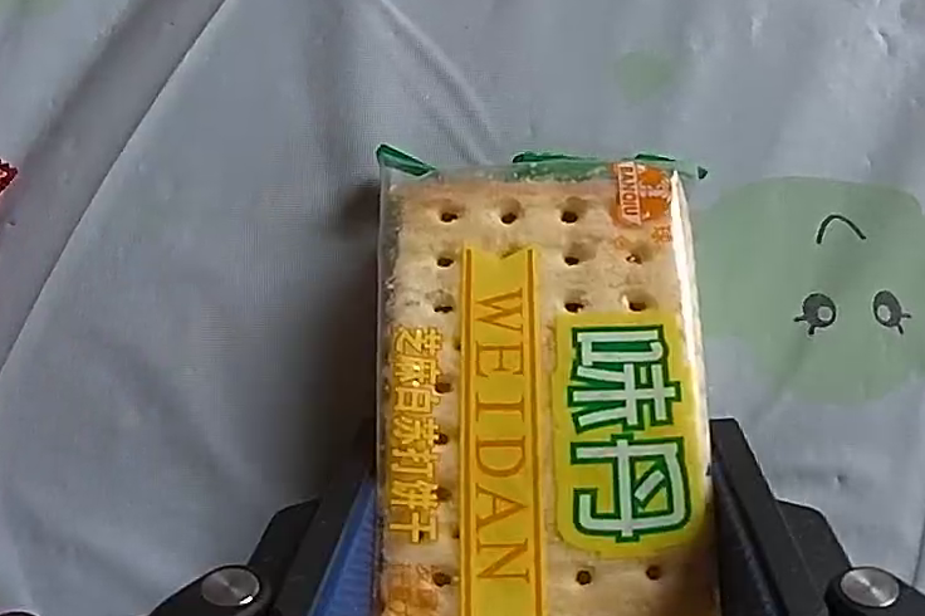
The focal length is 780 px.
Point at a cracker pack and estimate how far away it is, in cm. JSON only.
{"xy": [546, 590], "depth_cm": 9.3}
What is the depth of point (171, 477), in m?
0.119
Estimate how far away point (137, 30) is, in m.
0.169
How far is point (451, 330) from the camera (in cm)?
11.1
